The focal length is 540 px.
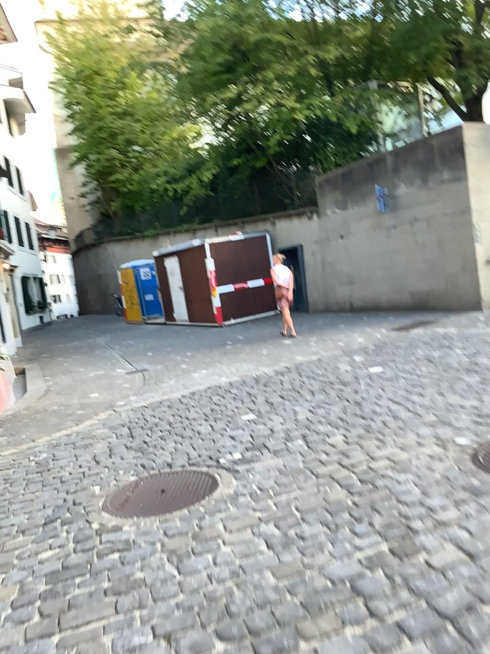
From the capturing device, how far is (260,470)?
3510 mm

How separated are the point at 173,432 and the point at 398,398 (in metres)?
1.99

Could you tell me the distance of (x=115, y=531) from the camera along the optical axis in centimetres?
290

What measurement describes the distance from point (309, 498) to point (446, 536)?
0.80m

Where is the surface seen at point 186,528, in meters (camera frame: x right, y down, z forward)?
(-0.30, 1.08, 2.80)

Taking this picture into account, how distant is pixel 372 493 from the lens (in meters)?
2.89

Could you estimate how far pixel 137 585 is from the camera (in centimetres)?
234

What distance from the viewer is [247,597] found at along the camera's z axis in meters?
2.12

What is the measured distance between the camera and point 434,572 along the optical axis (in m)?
2.11

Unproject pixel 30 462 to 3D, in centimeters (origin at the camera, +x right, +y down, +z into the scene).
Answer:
(-177, 118, 448)

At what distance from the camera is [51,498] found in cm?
359

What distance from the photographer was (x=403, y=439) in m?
3.68

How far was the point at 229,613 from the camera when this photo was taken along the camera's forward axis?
2.04 meters

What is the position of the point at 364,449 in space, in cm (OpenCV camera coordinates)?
(81, 86, 360)

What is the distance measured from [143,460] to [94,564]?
152cm
